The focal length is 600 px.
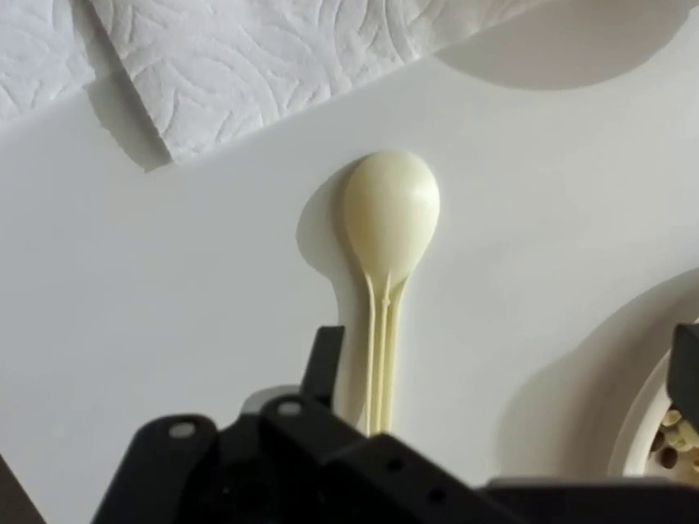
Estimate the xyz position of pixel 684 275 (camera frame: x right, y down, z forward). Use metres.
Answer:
(0.148, 0.006, 0.256)

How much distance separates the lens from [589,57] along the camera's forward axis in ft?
0.736

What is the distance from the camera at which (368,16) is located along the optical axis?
211mm

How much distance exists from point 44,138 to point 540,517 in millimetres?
198

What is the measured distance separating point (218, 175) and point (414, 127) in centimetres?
7.3

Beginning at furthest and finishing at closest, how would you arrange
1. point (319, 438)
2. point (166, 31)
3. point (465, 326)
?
point (465, 326) → point (166, 31) → point (319, 438)

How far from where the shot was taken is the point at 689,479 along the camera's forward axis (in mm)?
280

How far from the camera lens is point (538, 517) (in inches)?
3.33

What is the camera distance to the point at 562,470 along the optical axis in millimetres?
278

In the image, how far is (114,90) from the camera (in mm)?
210

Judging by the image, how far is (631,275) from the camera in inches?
9.96

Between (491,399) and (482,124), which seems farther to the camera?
(491,399)

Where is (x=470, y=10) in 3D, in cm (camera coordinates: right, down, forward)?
(4.3, -8.9, 21.4)

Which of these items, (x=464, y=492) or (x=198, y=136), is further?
(x=198, y=136)

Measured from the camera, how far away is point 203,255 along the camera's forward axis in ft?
0.753

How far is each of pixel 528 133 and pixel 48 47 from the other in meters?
0.168

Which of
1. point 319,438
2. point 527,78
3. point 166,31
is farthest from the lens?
point 527,78

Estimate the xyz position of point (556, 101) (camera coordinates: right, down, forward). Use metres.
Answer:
(0.079, -0.062, 0.228)

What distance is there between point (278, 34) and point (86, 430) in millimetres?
167

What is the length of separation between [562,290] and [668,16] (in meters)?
0.114

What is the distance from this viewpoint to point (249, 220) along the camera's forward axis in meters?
0.227

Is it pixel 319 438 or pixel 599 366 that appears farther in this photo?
pixel 599 366

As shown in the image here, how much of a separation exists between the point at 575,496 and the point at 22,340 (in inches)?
8.21
